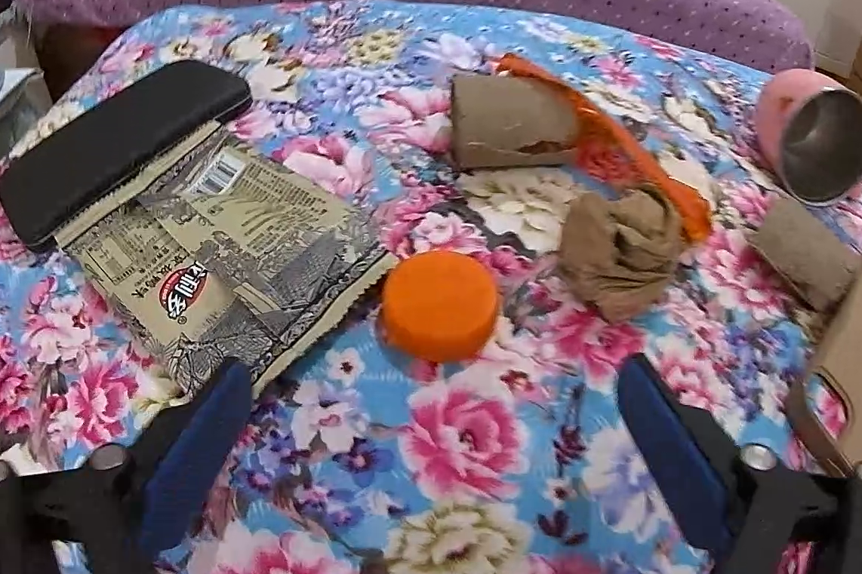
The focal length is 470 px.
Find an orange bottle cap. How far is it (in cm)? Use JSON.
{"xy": [441, 306], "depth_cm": 15.2}
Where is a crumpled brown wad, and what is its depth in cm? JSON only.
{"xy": [621, 256], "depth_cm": 15.3}
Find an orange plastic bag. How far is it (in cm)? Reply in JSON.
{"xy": [629, 154], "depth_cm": 18.4}
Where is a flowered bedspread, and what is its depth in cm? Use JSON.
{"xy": [432, 508], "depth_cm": 11.2}
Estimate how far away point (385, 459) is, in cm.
12.3
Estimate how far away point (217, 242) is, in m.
0.16
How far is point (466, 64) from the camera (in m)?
0.28
